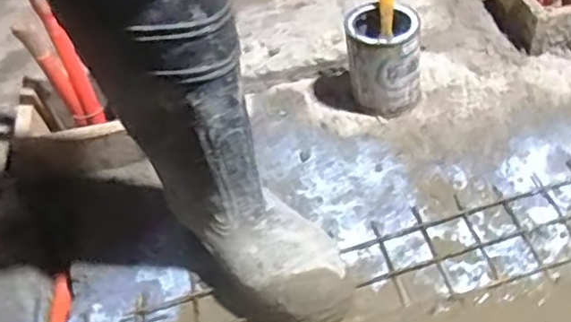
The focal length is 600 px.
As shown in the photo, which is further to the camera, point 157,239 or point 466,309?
point 157,239

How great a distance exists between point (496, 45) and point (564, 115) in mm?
192

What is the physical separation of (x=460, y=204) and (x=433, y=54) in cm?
31.5

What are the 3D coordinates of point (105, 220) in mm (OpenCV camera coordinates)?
(-222, 77, 853)

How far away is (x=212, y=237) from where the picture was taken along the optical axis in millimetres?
693

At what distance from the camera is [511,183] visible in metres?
0.749

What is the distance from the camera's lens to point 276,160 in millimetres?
879

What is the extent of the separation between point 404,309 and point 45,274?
1.518 feet

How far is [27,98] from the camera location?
95.5cm

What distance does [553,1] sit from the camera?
3.108 ft

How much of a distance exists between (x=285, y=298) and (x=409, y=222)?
0.653 ft

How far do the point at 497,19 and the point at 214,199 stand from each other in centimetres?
61.6

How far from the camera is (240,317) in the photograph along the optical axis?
0.690 m

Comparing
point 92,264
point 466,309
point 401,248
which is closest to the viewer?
point 466,309

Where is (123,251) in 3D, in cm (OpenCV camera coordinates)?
(-19.4, 11.4, 82.3)

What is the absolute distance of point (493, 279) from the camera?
2.147 feet

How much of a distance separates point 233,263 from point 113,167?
31.2 centimetres

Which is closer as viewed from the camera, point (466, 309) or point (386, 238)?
point (466, 309)

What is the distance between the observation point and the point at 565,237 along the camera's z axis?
26.39 inches

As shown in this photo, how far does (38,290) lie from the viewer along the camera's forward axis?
2.722 ft

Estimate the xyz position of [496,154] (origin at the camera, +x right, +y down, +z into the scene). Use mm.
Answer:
(288, -9, 787)

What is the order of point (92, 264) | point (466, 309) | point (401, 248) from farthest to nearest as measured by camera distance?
point (92, 264) → point (401, 248) → point (466, 309)

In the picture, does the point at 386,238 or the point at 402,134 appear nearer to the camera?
the point at 386,238
